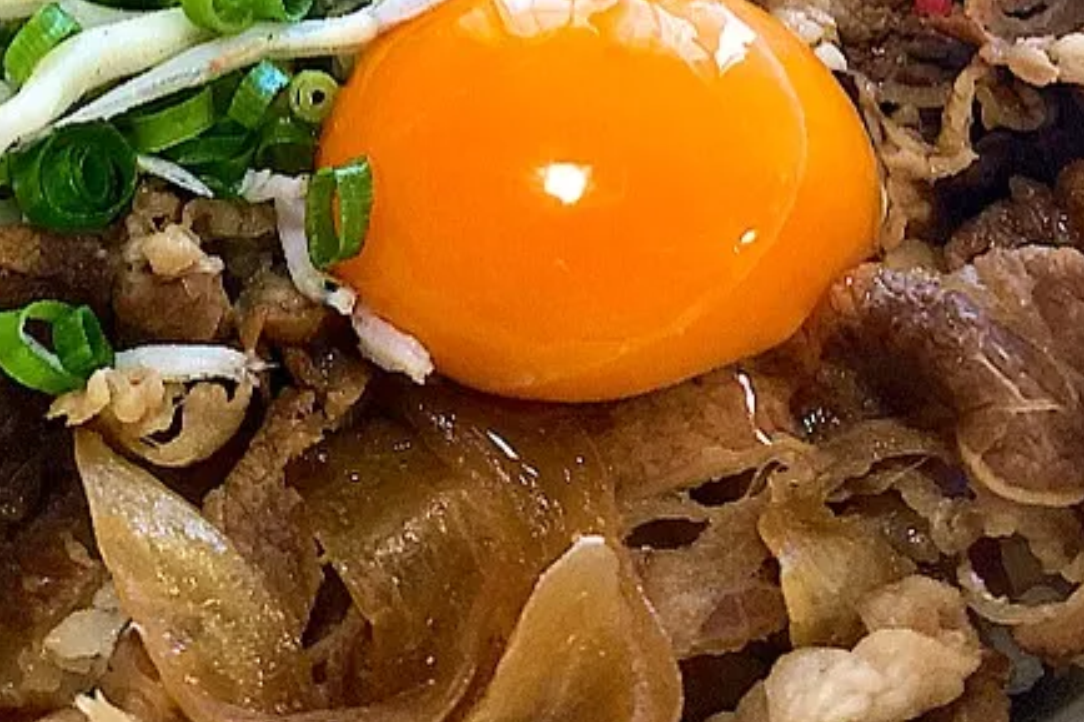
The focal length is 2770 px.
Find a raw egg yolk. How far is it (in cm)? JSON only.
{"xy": [600, 178], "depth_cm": 23.9}
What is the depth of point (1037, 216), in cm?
25.0
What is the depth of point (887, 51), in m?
0.262
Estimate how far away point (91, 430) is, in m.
0.233
